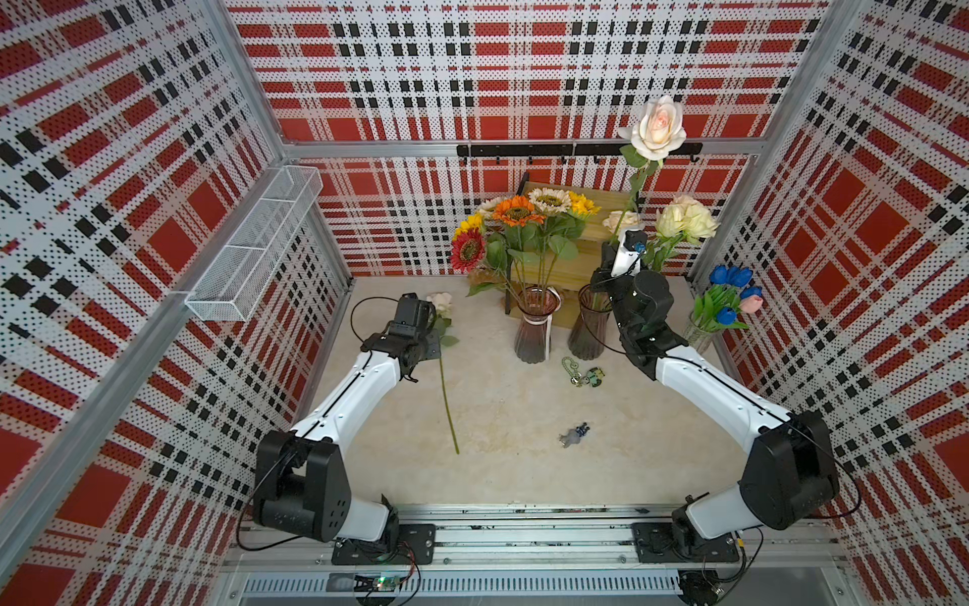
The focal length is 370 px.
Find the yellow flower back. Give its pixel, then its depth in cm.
(475, 219), 75.4 cm
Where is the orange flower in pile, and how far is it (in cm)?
(516, 212), 75.2 cm
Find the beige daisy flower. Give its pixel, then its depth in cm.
(554, 203), 75.0 cm
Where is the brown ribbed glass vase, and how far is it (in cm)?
(585, 342), 98.5 cm
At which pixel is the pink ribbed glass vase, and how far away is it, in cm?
(538, 304), 94.2 cm
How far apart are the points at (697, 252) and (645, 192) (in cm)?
31.4
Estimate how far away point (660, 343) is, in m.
0.609
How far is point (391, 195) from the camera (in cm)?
104.6
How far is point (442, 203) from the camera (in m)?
1.074
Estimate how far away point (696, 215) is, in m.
0.714
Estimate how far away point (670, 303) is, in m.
0.578
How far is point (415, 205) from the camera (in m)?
1.080
